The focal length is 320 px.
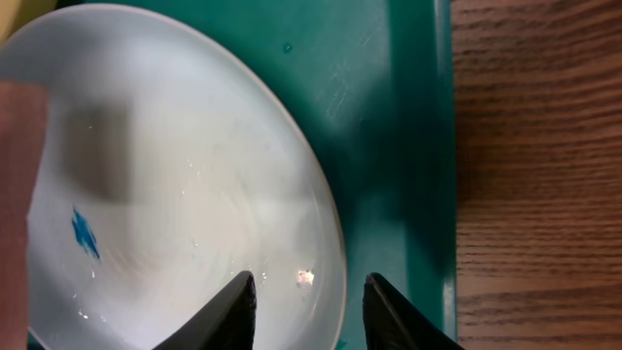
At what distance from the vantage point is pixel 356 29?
0.108 m

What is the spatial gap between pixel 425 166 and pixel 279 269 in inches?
2.81

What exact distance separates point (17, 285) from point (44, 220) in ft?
0.112

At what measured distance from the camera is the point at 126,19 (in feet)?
0.384

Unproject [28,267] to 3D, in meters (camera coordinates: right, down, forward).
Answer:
(-0.146, 0.049, 0.164)

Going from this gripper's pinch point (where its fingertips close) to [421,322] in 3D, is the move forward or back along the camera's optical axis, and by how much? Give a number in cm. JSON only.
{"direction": "back", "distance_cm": 3.2}

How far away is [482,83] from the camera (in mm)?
101

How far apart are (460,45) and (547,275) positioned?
0.084 m

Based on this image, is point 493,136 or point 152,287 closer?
point 493,136

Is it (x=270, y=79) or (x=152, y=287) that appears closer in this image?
(x=270, y=79)

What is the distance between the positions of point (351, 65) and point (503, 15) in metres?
0.048

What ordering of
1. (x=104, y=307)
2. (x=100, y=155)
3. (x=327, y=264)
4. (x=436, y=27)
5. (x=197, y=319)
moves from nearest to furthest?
1. (x=197, y=319)
2. (x=436, y=27)
3. (x=327, y=264)
4. (x=100, y=155)
5. (x=104, y=307)

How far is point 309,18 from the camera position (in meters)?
0.112

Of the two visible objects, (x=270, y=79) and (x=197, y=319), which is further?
(x=270, y=79)

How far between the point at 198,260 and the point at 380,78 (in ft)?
0.360

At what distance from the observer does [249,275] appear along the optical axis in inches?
3.49

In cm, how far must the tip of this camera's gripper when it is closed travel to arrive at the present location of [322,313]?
3.9

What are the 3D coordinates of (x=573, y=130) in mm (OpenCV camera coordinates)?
(82, -13, 97)

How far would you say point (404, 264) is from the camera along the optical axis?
12.2 centimetres

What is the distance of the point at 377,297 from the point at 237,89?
85 mm

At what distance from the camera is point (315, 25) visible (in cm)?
11.2

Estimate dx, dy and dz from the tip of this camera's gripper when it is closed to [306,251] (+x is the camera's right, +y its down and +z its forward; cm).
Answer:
(0.0, -0.4, 3.0)

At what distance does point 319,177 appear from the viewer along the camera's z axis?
0.381ft

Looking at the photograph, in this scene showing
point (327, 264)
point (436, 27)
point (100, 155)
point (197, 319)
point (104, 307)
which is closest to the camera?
point (197, 319)

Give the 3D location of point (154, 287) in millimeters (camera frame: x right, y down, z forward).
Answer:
(-76, 56, 155)

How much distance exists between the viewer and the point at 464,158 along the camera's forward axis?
108 millimetres

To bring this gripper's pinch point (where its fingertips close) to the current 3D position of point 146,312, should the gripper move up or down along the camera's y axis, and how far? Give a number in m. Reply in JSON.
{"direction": "down", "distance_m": 0.037}
